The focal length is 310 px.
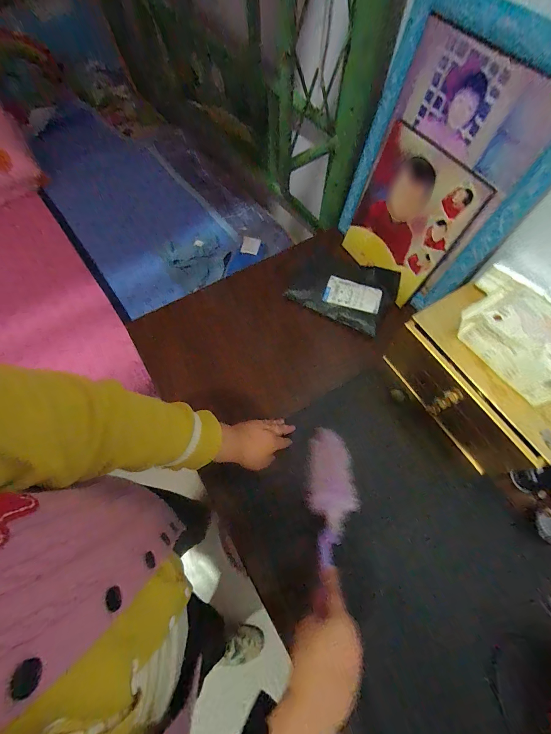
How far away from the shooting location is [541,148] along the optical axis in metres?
0.455

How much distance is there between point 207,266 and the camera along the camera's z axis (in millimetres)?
1094

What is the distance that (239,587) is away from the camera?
118.1cm

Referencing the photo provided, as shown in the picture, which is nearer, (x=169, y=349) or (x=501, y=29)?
(x=501, y=29)

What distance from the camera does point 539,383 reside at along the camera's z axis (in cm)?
46.1

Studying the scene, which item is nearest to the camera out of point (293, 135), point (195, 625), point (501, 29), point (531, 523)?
point (501, 29)

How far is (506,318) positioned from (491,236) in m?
0.187

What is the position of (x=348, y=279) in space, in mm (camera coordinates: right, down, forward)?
(184, -221, 779)

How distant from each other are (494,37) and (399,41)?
7.10 inches

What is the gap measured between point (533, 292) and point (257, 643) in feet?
4.351

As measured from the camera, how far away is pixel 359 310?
730 millimetres

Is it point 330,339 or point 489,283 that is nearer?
point 489,283

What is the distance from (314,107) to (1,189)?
4.086ft

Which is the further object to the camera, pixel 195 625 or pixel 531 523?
pixel 195 625

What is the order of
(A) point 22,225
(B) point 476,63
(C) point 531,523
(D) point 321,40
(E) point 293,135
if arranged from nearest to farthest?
(B) point 476,63
(D) point 321,40
(C) point 531,523
(E) point 293,135
(A) point 22,225

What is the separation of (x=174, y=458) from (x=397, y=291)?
62.2 centimetres

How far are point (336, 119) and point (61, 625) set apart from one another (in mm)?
911

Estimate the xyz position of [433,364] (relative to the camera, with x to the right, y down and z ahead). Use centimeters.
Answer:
(35.2, -0.6, 68.7)

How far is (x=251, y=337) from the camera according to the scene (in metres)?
0.823

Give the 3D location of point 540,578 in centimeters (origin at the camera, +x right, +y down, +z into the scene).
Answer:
(48.0, 38.5, 56.0)

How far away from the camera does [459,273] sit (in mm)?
624

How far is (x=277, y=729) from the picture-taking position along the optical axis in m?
0.281

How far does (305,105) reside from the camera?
0.628 m
